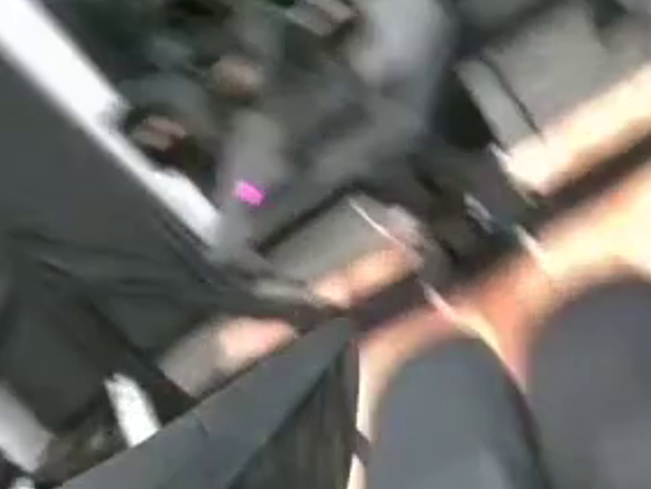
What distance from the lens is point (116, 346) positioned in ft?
2.635

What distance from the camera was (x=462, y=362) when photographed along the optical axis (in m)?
0.343

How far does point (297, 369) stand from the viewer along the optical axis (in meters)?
0.089

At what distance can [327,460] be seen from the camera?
9.0 cm

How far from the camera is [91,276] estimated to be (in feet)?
2.510

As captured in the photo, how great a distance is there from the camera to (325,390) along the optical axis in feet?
0.286

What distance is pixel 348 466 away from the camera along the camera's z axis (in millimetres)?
102

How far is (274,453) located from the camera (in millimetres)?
73

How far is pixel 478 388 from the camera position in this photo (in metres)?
0.323
